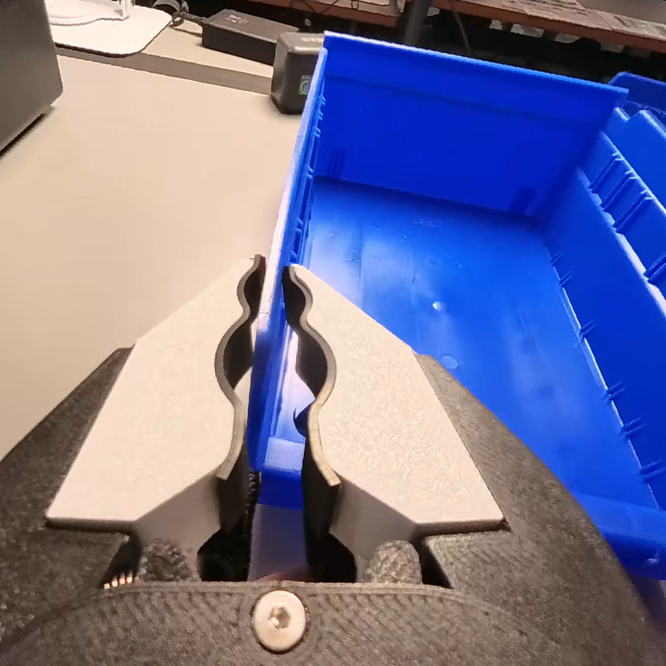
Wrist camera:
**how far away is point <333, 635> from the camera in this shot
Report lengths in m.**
It's 0.051 meters away.

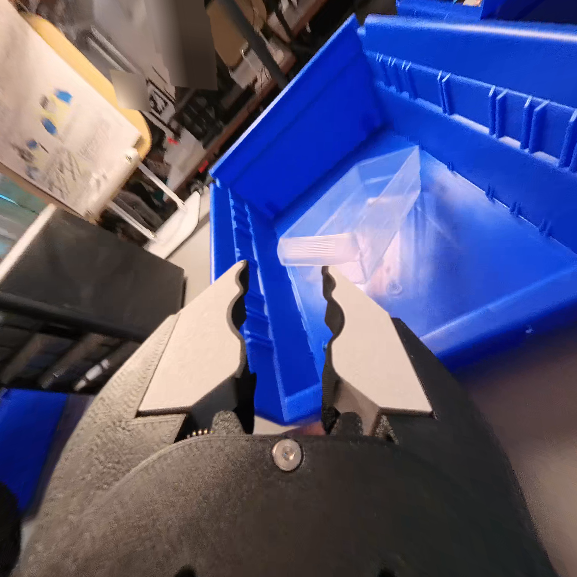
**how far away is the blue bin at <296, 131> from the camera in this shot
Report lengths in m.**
It's 0.287 meters away.

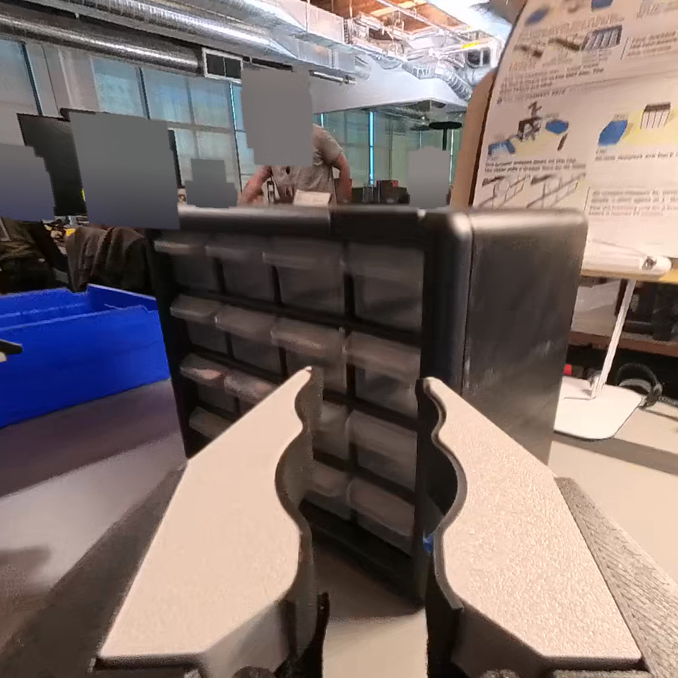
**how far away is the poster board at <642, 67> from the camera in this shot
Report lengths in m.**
It's 0.521 meters away.

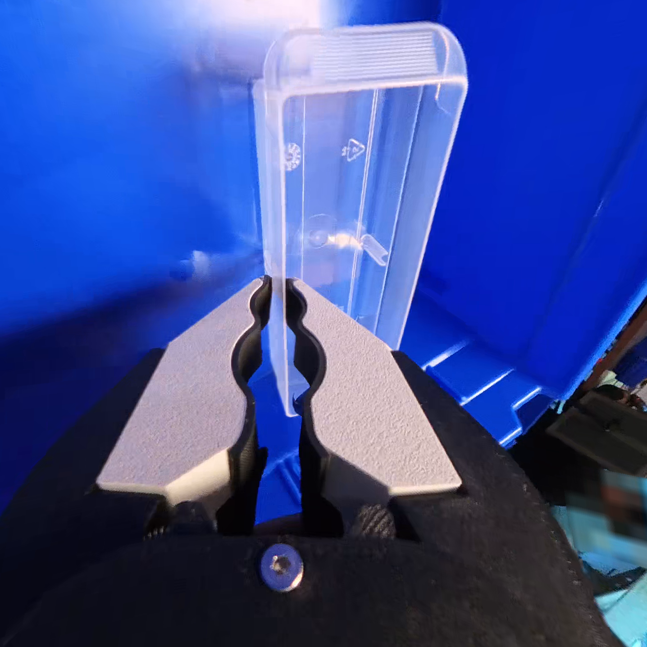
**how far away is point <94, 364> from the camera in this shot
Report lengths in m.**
It's 0.145 meters away.

